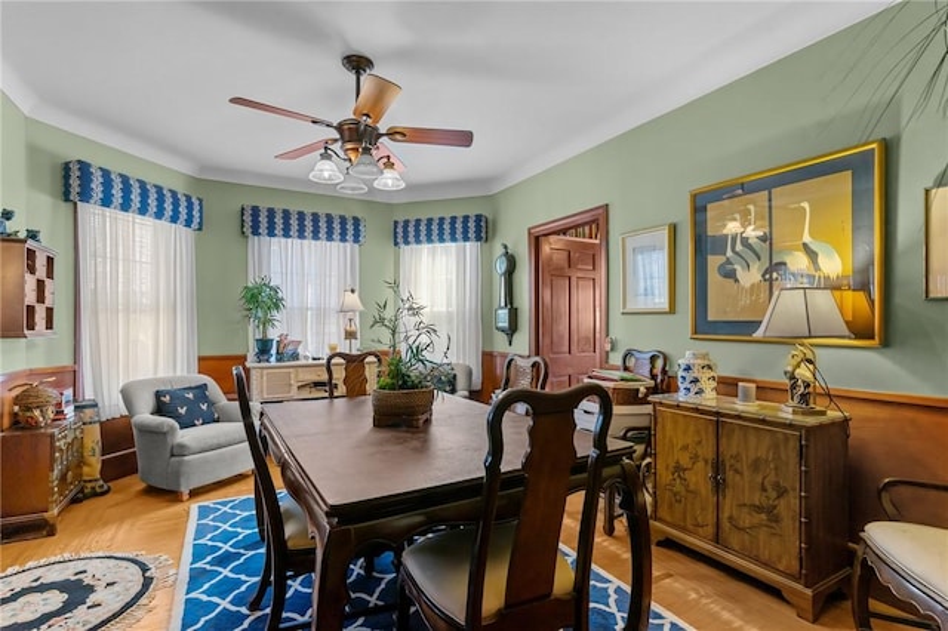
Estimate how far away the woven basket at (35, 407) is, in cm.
299.6
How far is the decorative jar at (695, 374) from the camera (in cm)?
260.4
